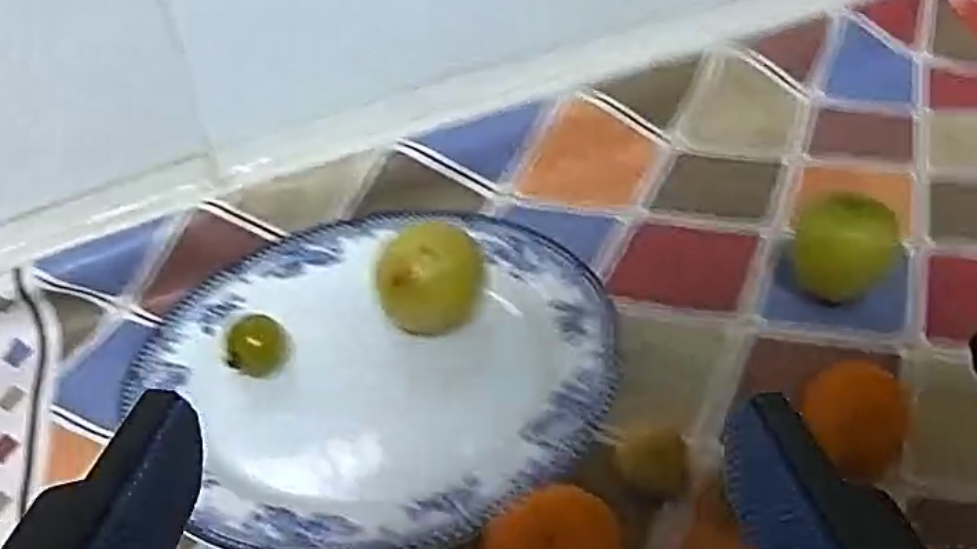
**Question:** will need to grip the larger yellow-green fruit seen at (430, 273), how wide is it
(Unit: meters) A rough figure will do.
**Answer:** 0.05

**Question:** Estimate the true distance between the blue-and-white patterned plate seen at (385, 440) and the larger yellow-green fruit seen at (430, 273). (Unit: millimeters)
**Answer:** 73

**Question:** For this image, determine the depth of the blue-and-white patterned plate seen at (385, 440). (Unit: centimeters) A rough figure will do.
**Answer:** 32

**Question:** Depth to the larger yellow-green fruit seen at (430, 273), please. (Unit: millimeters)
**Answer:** 354

